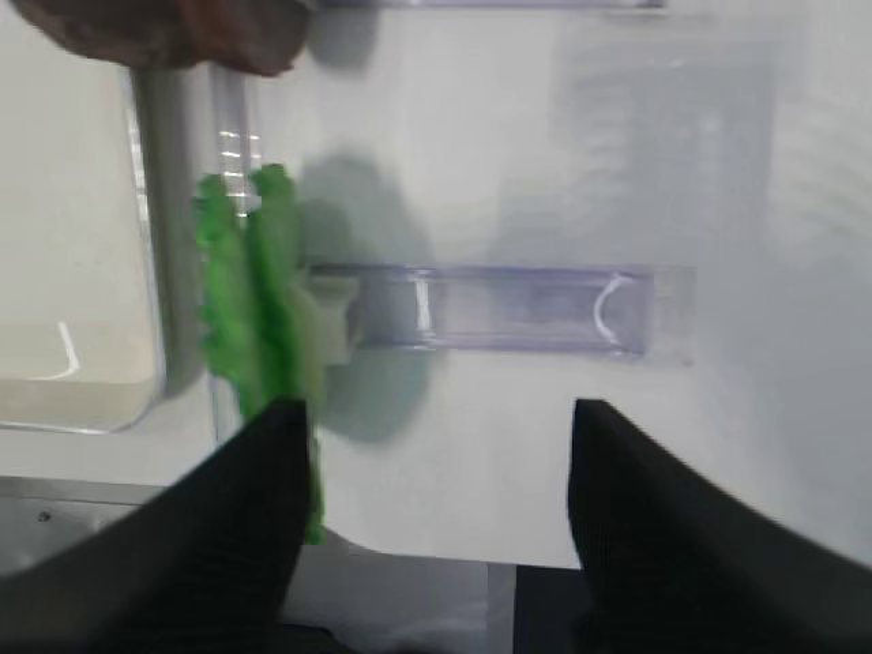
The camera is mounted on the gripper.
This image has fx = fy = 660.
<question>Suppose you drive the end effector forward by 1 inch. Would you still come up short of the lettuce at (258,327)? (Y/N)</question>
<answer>Y</answer>
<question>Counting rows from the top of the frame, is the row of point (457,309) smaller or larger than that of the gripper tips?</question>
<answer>smaller</answer>
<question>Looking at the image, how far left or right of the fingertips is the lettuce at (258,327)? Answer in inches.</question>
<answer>1.9 to the left</answer>
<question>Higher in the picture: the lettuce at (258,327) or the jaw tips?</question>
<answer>the lettuce at (258,327)</answer>
